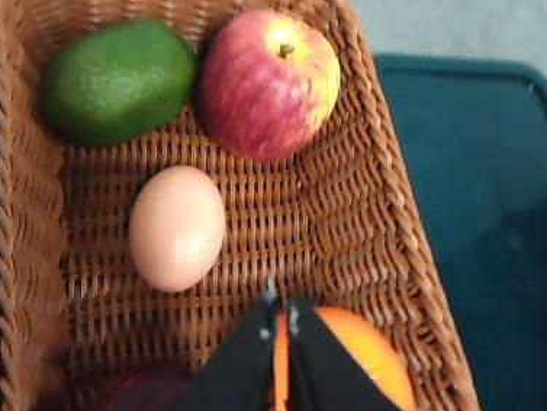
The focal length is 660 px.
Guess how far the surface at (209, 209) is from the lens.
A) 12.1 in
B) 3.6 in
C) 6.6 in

A

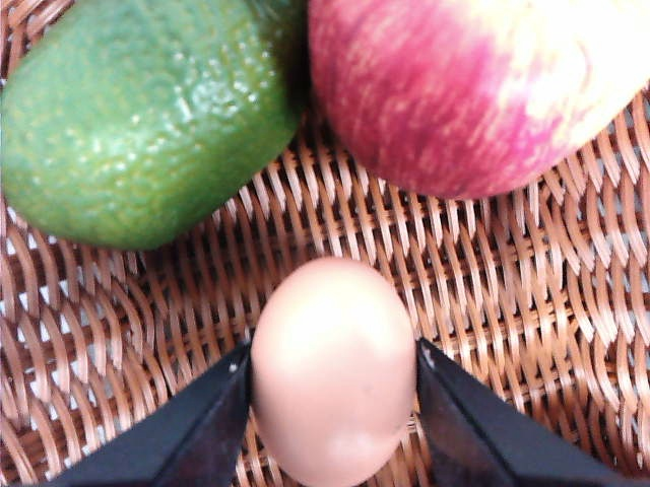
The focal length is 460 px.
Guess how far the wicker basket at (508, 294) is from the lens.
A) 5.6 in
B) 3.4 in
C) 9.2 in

A

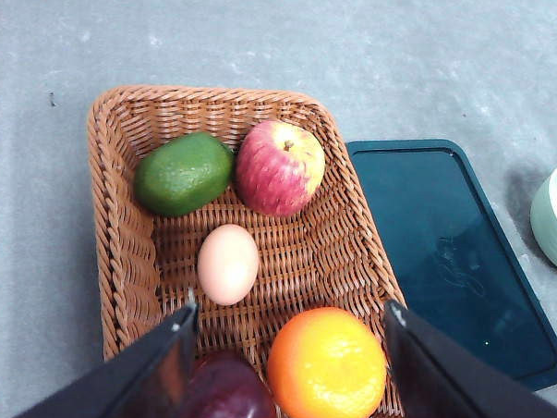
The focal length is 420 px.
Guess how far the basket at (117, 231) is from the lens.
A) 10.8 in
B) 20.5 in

A

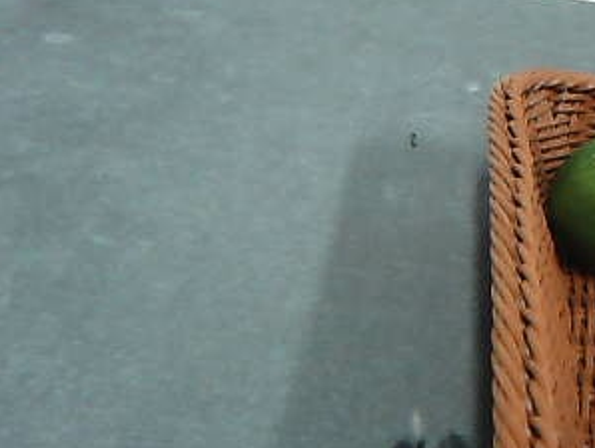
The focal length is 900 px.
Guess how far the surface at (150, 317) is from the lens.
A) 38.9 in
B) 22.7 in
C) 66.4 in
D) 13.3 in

D

